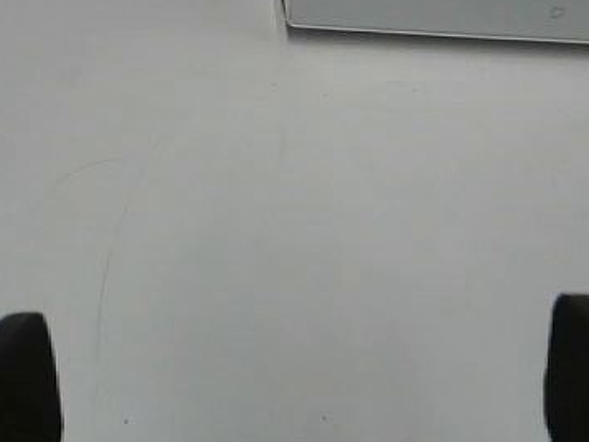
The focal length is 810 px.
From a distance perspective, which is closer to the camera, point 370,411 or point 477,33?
point 370,411

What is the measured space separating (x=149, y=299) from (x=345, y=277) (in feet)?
0.327

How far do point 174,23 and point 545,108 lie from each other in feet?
0.801

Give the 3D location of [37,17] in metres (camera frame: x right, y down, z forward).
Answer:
(-0.167, -0.132, 0.526)

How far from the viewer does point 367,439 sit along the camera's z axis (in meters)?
0.372

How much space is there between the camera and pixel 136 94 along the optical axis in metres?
0.490

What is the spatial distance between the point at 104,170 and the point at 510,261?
0.743 ft

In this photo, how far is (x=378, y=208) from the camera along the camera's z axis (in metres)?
0.449

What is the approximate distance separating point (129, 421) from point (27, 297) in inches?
3.31

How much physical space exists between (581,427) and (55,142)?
1.312 ft

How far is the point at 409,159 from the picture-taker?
0.471m

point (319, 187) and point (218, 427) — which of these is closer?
point (218, 427)

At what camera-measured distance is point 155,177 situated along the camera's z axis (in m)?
0.454

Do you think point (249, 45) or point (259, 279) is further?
point (249, 45)

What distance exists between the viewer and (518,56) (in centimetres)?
52.9

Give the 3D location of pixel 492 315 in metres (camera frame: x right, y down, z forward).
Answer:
(0.100, 0.048, 0.413)

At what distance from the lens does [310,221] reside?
441 millimetres

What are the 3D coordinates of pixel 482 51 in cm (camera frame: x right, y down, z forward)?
(12.4, -11.1, 53.0)

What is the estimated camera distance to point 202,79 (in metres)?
0.501

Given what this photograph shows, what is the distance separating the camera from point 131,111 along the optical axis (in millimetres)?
482

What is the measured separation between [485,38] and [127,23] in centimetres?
23.6
